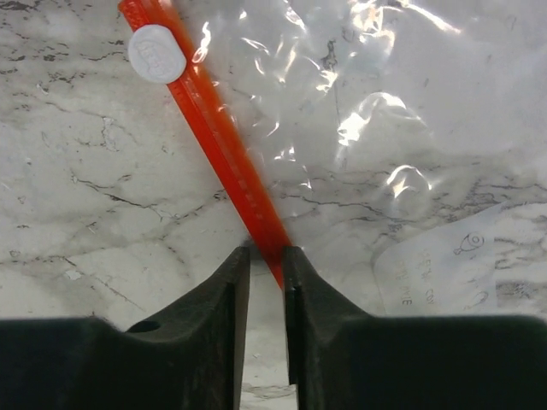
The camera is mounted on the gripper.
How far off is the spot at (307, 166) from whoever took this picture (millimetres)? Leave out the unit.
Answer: 133
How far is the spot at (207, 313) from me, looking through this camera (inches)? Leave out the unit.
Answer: 3.2
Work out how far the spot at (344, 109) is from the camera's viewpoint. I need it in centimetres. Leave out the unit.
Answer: 12.3
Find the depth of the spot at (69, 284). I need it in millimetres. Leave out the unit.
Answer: 158
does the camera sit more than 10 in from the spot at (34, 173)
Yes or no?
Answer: no
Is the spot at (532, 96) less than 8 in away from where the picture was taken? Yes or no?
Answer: yes
